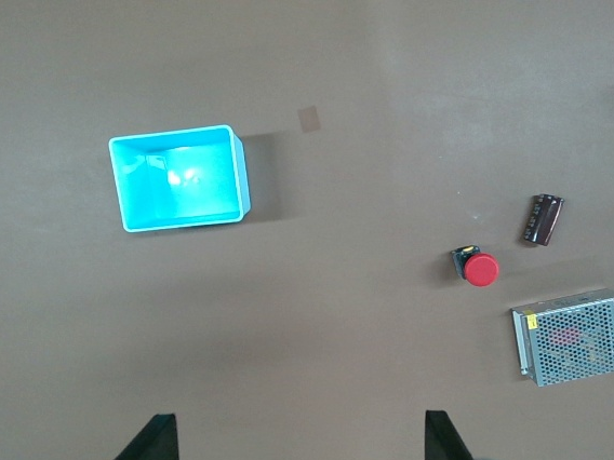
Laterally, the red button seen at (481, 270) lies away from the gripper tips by 18.3 centimeters right.
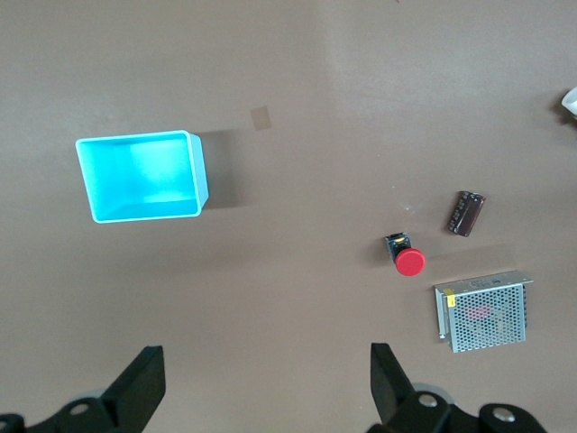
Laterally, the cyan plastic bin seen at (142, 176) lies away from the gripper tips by 20.6 centimeters left.
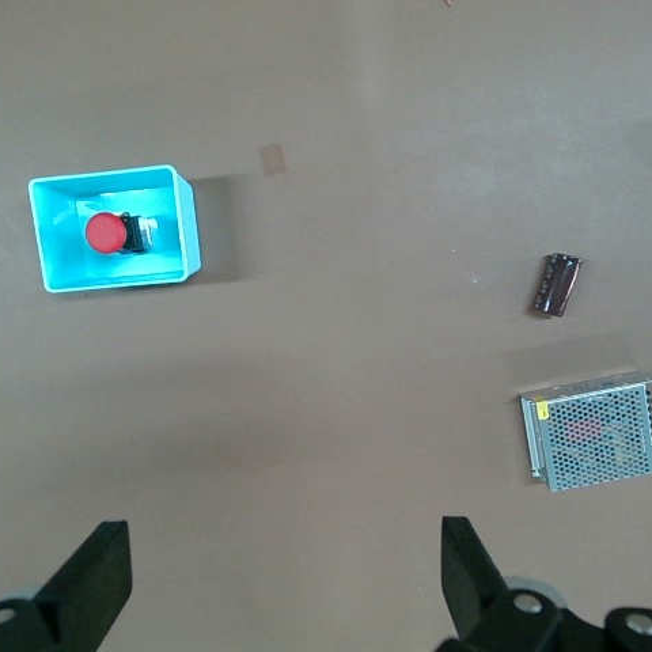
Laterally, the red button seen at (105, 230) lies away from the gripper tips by 19.2 centimeters left.
